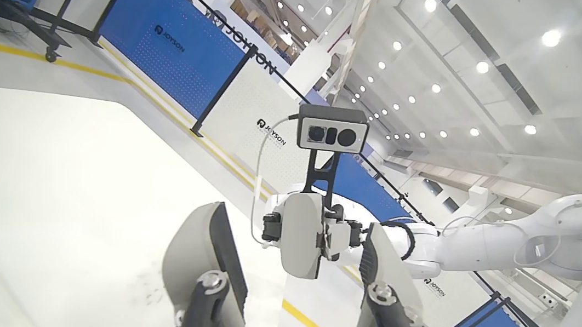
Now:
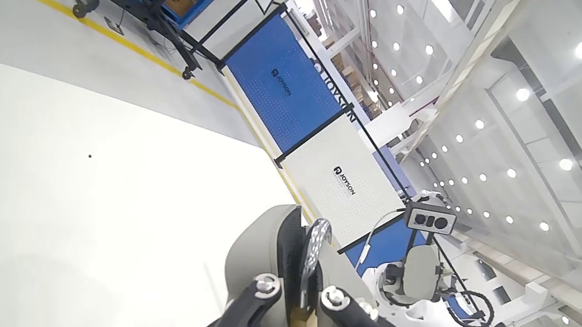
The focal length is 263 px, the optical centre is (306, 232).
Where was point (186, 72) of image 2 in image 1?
[49, 53]
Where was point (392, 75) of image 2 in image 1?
[299, 11]
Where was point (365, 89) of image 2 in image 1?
[277, 33]
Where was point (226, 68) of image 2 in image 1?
[102, 39]
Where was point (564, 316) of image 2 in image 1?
[506, 208]
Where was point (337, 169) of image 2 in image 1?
[261, 122]
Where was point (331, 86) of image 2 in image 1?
[226, 30]
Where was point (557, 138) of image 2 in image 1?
[470, 43]
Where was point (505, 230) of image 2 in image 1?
[441, 145]
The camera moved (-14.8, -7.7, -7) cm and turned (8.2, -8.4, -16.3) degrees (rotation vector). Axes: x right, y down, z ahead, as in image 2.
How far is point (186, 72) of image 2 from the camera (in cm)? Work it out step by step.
In image 1: (49, 53)
Lens distortion: too large to triangulate
Depth ≈ 238.8 cm
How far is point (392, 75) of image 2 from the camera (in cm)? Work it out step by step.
In image 1: (299, 11)
Lens distortion: too large to triangulate
Depth ≈ 644.7 cm
